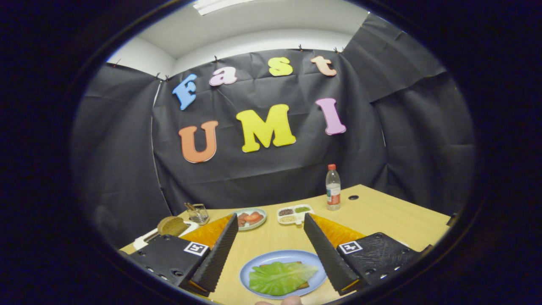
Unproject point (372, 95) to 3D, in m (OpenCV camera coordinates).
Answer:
(0.806, -0.557, 0.802)

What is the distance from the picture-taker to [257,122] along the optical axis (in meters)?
0.885

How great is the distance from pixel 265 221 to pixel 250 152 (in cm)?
50.5

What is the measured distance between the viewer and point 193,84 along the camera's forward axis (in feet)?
2.759

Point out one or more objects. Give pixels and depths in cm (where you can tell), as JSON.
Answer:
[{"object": "person", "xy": [292, 300]}, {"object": "red cap", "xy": [331, 167], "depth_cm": 51.8}, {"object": "leafy greens", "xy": [279, 277]}, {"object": "white toaster", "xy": [145, 239]}, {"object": "blue plate", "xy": [254, 263]}, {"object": "glass jar", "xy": [198, 213]}]

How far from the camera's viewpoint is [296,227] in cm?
44.9

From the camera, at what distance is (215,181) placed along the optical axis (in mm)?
848

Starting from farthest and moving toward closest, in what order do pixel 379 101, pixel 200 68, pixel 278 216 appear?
pixel 200 68 → pixel 379 101 → pixel 278 216

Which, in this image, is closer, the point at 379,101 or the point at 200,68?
the point at 379,101

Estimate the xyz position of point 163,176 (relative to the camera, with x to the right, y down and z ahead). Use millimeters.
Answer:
(-854, 191, 764)

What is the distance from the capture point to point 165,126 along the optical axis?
2.591 feet

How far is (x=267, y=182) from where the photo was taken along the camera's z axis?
0.865 m

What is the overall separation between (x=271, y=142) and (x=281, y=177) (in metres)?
0.269

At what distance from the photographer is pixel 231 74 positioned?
870mm

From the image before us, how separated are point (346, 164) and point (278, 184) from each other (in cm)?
50.7

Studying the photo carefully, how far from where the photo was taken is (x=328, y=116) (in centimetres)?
88.0

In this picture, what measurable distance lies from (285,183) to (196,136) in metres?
0.731

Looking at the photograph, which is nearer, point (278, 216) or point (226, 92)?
point (278, 216)
